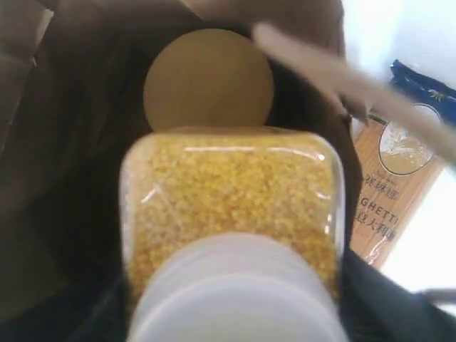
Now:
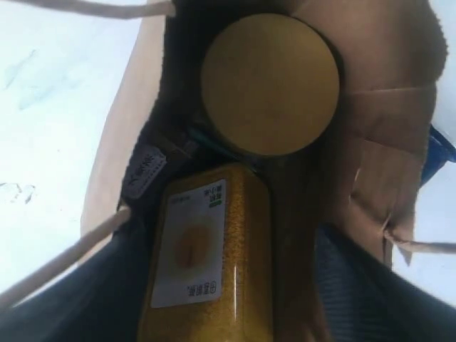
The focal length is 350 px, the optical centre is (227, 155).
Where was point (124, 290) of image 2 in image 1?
on the gripper
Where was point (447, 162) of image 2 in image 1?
out of view
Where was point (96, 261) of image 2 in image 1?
on the gripper
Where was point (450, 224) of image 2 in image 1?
out of view
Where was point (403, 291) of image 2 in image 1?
on the gripper
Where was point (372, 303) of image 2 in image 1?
on the gripper
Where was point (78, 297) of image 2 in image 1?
on the gripper
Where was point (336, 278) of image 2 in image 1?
on the gripper
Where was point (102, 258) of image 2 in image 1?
on the gripper
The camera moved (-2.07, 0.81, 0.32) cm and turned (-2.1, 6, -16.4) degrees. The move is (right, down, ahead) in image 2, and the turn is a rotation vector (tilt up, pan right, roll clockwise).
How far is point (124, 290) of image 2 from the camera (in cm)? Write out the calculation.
Match in image 1: it moves with the camera, so can't triangulate
Depth by eye ≈ 9.6 cm
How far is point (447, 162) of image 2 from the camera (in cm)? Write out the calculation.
Match in image 1: out of view, so can't triangulate
Depth by eye ≈ 38.4 cm
